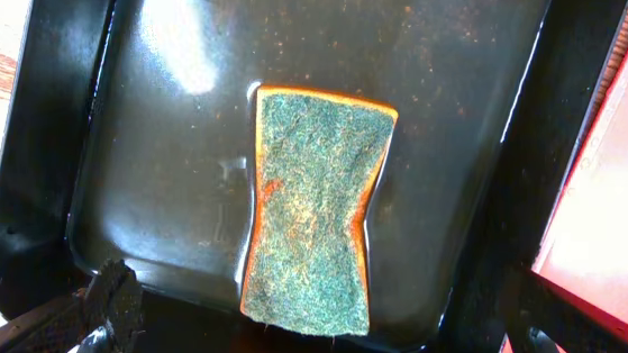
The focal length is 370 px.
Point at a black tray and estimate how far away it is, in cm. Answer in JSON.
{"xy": [165, 29], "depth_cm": 16.0}
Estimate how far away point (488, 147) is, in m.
0.167
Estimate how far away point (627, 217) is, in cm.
17.1
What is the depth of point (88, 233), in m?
0.170
